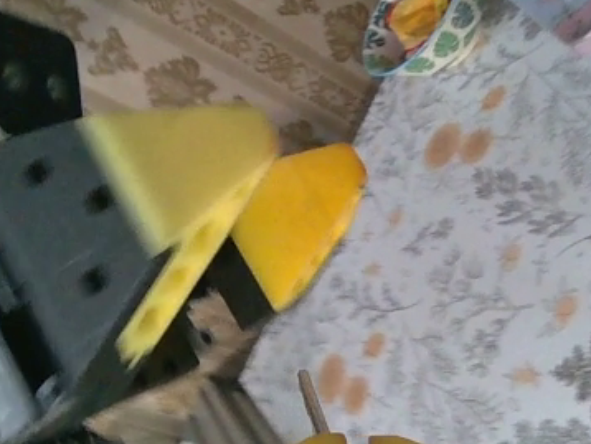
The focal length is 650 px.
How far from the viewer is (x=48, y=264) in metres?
0.144

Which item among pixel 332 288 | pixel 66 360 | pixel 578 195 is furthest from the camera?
pixel 332 288

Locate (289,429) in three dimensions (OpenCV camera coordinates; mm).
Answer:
(-4, 170, 529)

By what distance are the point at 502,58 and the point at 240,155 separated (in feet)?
1.263

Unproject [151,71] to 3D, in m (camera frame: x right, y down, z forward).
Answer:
(-0.138, -0.144, 0.633)

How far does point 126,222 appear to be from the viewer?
13.8 cm

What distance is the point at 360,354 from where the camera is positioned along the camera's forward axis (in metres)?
0.486

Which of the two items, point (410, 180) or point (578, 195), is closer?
point (578, 195)

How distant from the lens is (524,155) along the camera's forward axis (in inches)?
16.33

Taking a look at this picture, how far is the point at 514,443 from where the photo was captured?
335 millimetres

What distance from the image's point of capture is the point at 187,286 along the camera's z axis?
154 mm

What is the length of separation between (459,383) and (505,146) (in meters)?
0.165

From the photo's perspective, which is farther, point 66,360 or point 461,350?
point 461,350

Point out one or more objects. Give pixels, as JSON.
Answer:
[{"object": "key", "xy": [314, 403]}]

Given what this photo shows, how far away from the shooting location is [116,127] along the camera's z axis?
14.0 centimetres

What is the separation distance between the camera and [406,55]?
558mm

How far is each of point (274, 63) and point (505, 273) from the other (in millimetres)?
379

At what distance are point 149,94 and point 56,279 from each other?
1.704ft
